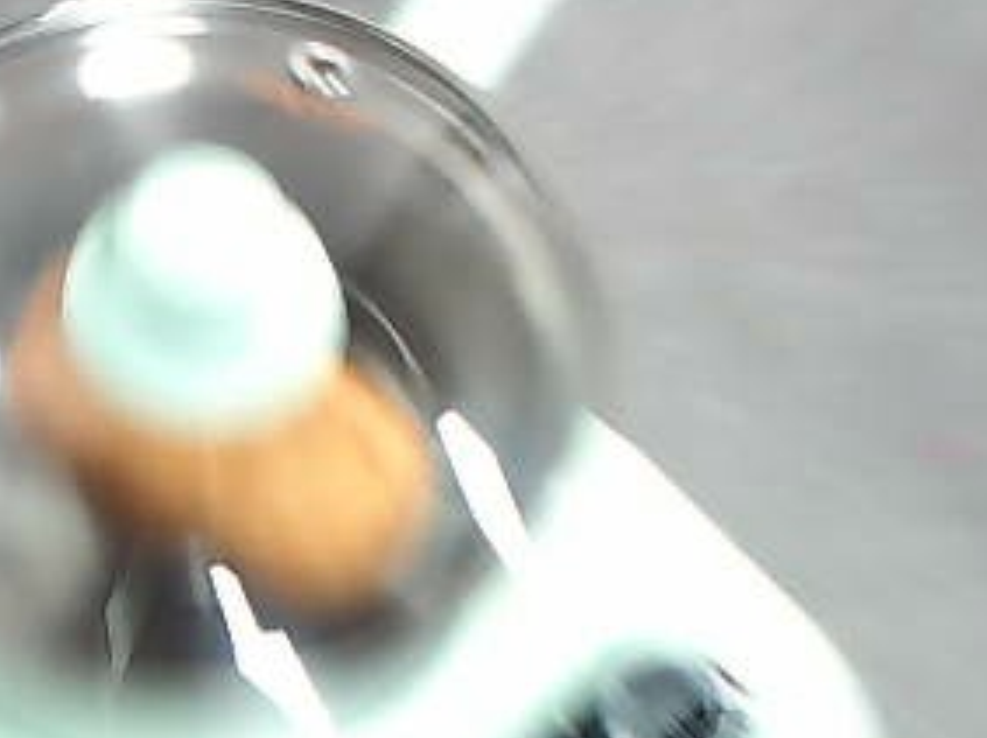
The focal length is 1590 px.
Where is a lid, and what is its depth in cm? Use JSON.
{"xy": [187, 302], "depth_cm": 26.7}
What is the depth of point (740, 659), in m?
0.380
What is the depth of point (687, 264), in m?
0.476
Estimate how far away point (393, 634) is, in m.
0.296
